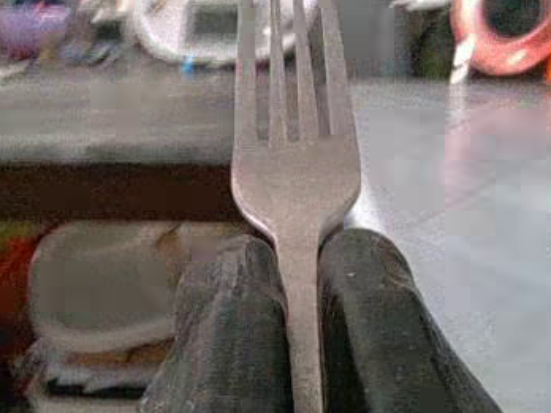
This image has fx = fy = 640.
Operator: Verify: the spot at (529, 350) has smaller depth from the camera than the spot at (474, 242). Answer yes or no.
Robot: Yes
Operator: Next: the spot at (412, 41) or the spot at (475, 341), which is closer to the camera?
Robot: The spot at (475, 341)
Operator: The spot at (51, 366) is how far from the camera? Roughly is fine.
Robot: Approx. 101 cm
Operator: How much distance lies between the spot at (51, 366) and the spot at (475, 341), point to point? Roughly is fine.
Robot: Approx. 87 cm
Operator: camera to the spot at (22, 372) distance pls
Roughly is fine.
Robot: Approx. 128 cm
